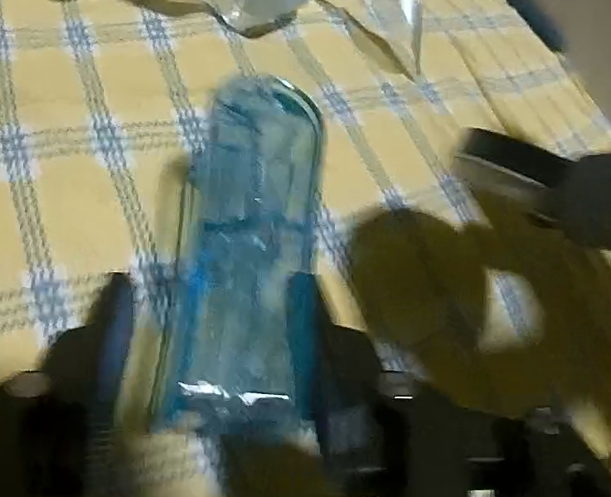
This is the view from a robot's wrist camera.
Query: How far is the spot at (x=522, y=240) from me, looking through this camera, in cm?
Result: 20 cm
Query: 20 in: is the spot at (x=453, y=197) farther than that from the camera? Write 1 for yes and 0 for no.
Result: 0
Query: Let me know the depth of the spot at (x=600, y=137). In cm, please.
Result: 28 cm
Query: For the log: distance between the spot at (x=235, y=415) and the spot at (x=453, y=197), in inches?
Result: 5 in
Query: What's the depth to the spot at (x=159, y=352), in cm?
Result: 12 cm
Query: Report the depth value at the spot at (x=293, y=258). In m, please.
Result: 0.11 m
